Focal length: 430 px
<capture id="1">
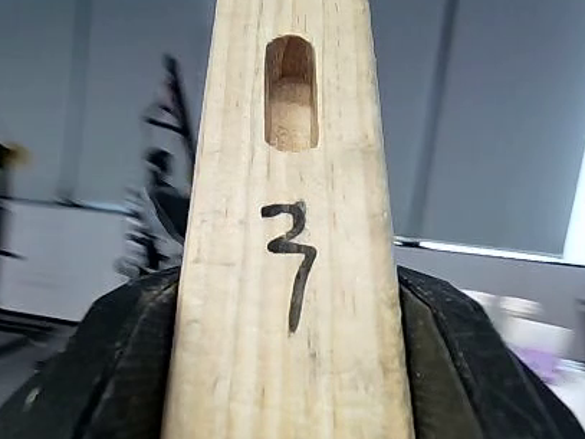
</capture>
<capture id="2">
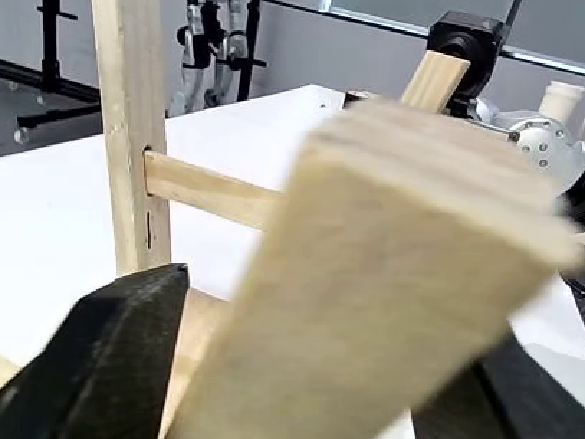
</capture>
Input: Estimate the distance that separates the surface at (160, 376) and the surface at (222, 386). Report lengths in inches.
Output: 0.4 inches.
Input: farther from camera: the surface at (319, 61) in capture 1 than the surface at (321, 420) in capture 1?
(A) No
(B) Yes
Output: (B)
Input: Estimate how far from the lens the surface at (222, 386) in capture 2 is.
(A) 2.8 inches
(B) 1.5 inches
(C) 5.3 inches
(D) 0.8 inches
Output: (A)
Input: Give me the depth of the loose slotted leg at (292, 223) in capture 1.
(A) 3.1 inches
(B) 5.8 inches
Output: (A)
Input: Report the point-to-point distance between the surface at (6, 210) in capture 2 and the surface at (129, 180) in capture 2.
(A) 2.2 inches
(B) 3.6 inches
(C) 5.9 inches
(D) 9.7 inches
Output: (D)
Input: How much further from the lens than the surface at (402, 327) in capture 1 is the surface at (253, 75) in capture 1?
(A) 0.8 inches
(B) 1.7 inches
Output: (A)
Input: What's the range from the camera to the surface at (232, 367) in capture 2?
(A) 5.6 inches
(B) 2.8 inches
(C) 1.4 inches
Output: (B)
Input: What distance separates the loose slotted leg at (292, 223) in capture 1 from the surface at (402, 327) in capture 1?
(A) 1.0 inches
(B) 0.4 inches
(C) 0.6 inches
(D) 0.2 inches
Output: (A)
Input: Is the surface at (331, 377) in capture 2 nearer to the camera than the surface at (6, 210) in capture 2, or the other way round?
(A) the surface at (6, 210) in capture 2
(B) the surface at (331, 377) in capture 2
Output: (B)
